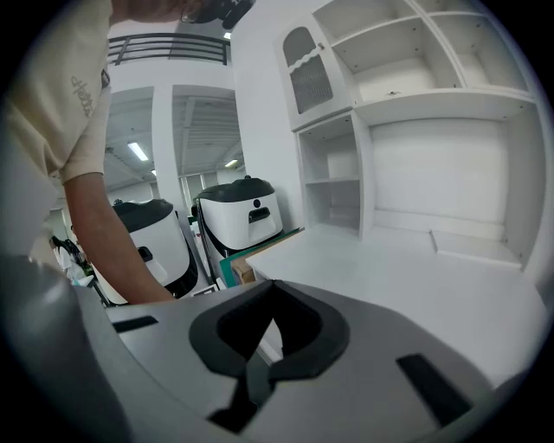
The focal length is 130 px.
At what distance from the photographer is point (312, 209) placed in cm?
67.9

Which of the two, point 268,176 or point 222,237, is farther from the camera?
point 268,176

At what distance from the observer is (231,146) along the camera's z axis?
392.9cm

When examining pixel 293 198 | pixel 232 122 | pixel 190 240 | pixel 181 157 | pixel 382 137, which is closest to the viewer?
pixel 382 137

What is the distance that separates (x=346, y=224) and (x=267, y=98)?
121.4cm

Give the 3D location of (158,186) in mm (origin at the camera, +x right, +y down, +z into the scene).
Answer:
(-1110, -300, 962)

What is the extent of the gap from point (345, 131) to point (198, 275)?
1.10 meters

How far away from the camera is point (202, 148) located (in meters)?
3.46

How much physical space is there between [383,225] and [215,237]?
939 millimetres

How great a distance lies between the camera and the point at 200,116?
1898 millimetres

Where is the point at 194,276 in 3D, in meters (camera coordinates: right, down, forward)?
(-0.452, 0.314, 0.609)

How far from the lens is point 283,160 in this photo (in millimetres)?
1002

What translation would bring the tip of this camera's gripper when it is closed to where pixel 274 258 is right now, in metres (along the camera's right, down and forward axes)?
(-0.004, 0.092, 0.362)

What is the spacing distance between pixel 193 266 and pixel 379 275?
0.82m

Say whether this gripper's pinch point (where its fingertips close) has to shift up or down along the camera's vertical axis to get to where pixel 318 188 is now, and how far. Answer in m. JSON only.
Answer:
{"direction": "up", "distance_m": 0.220}

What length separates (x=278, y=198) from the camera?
1185 millimetres

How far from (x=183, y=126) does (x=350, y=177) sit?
290.7cm

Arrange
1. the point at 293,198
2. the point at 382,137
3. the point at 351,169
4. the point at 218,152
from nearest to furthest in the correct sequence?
the point at 382,137, the point at 351,169, the point at 293,198, the point at 218,152

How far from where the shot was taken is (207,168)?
17.764 ft

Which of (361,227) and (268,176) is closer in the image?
(361,227)

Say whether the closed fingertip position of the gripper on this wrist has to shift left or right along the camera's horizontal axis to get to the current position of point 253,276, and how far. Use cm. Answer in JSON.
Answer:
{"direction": "left", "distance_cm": 10.1}

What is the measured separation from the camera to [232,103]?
178.1 cm

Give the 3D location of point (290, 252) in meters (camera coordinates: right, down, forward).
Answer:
(0.048, 0.129, 0.493)

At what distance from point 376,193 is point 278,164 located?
0.77m

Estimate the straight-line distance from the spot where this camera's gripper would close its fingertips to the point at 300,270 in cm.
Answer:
30.0

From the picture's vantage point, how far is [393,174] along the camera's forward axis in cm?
47.9

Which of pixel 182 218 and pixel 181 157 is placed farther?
pixel 181 157
